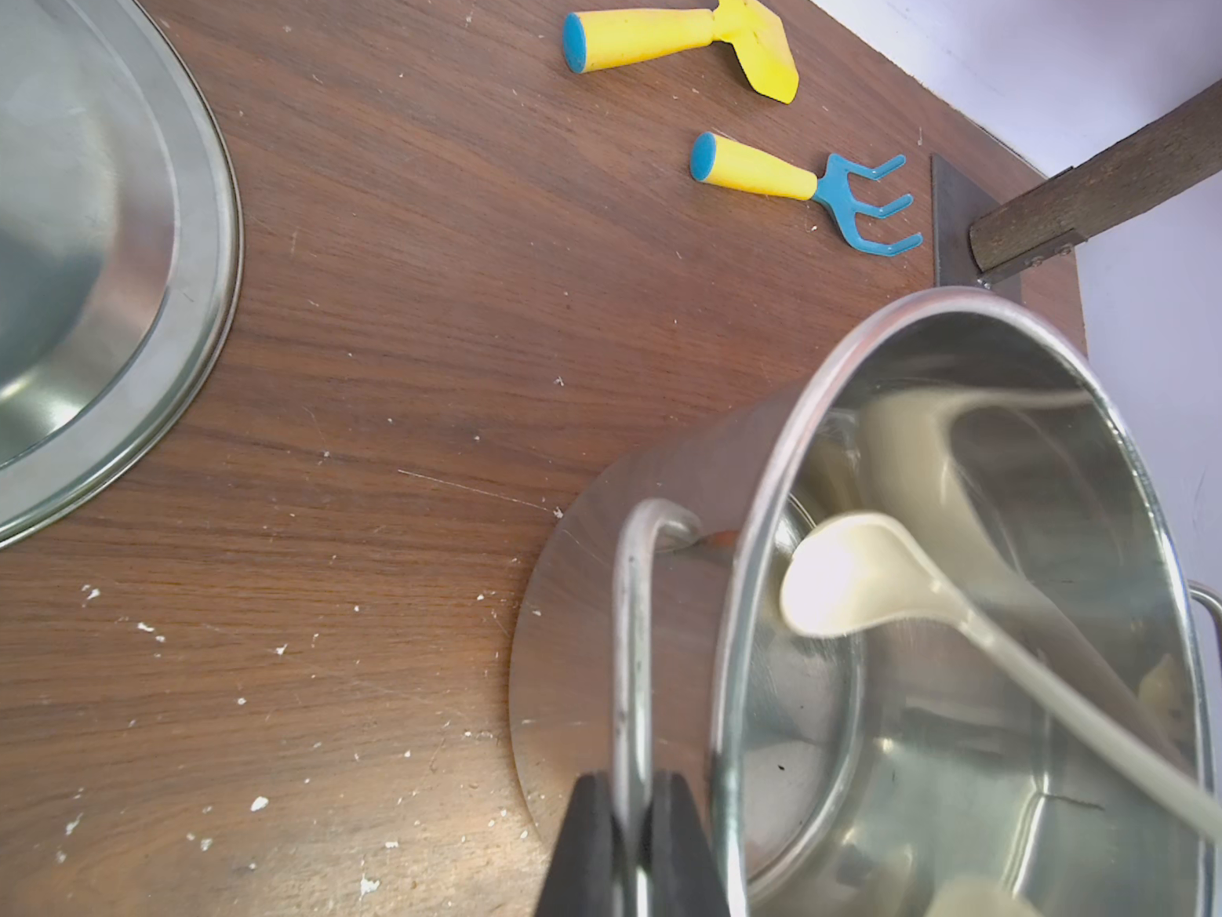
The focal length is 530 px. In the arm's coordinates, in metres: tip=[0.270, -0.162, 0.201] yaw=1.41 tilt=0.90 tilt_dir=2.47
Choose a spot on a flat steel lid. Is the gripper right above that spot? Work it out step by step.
Flat steel lid: at (38, 260)
Where the gripper would land: (421, 700)
Offset right in the image ≈ -0.154 m
Offset up in the image ≈ 0.150 m
Image right, in the arm's axes = (cos(yaw), sin(yaw)) = (cos(1.41), sin(1.41)) = (0.160, 0.987)
Image up, in the arm's axes = (-sin(yaw), cos(yaw)) = (-0.987, 0.160)
Move = offset right × image right + offset up × image up = -0.154 × (0.160, 0.987) + 0.150 × (-0.987, 0.160) = (-0.173, -0.128) m
Goal = tip + move = (0.270, -0.162) + (-0.173, -0.128) = (0.097, -0.290) m
Distance to move = √((-0.173)² + (-0.128)²) = 0.215 m
Lined up (within 0.02 m)? 0.215 ≥ 0.02, so no
